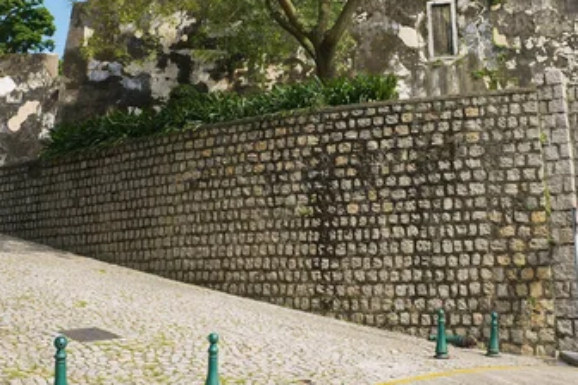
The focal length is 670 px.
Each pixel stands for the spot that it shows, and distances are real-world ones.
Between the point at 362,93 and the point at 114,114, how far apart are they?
23.2 ft

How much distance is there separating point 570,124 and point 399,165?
3.03 m

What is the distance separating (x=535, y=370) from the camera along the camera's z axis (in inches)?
376

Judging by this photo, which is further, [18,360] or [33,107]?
[33,107]

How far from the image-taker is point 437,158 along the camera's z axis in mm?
11938

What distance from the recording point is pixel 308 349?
29.9 ft

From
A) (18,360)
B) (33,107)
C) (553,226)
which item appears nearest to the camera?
(18,360)

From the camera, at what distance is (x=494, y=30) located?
1746 centimetres

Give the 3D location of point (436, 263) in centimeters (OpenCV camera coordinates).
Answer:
(254, 122, 1170)

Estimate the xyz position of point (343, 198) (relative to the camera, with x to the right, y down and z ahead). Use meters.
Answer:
(1.01, 0.10, 12.51)

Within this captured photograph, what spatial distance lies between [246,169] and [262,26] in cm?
510

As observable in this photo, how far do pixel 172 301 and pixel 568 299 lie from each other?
257 inches

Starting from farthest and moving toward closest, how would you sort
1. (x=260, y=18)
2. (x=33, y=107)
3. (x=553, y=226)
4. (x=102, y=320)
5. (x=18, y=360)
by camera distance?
(x=33, y=107), (x=260, y=18), (x=553, y=226), (x=102, y=320), (x=18, y=360)

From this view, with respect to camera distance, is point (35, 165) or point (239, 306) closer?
point (239, 306)

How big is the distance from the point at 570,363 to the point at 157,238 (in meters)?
8.45

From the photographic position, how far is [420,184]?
12.0m

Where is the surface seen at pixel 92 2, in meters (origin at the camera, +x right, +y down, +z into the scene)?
(-5.02, -4.84, 16.59)

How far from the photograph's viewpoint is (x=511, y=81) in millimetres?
17306

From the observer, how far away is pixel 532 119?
38.1ft

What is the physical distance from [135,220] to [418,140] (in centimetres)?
678

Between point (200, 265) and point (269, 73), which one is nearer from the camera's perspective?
point (200, 265)

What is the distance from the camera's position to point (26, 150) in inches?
831

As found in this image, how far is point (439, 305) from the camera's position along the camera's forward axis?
38.0ft
